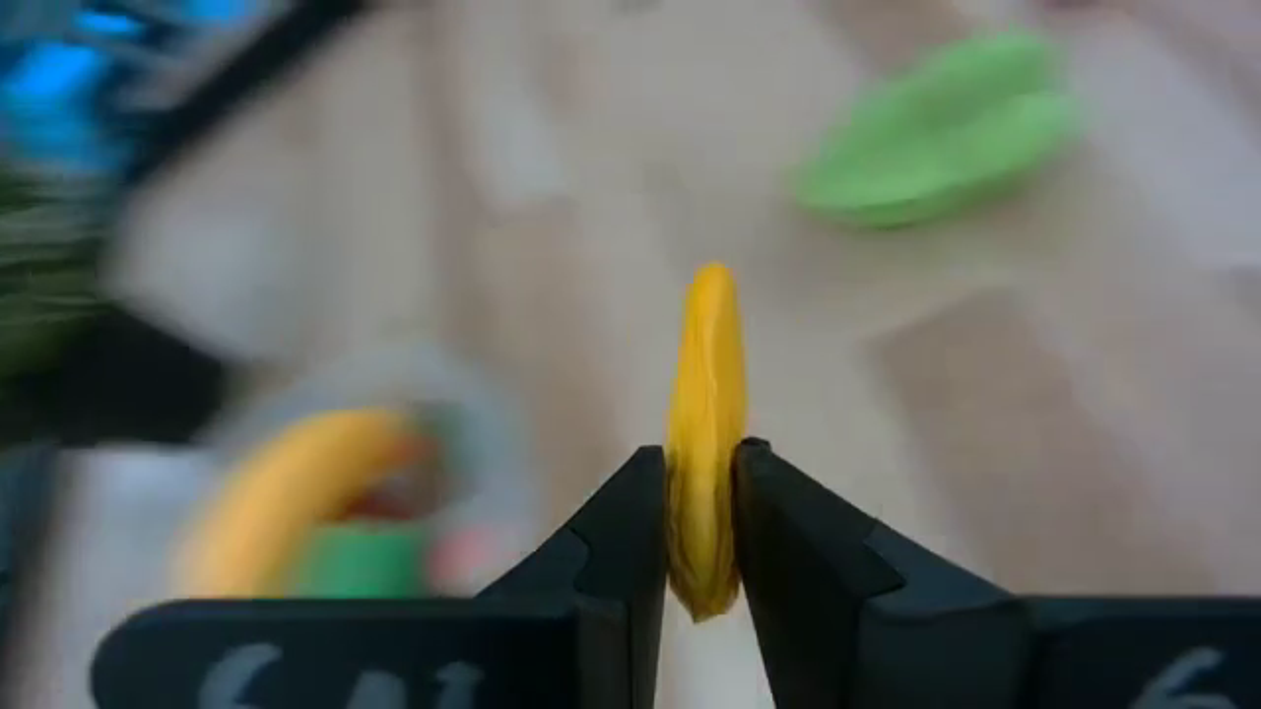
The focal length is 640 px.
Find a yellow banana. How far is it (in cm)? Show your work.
Pixel: (706, 404)
Endpoints: (666, 441), (735, 444)
Size in the image = sqrt((735 - 666)^2 + (444 - 441)^2) = 69 px
True size: about 1.1 cm
Depth = focal length * true size / size in the image = 640 * 1.1 / 69 = 10.2 cm
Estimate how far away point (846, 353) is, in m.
0.205
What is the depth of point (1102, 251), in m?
0.181
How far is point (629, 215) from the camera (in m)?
0.274
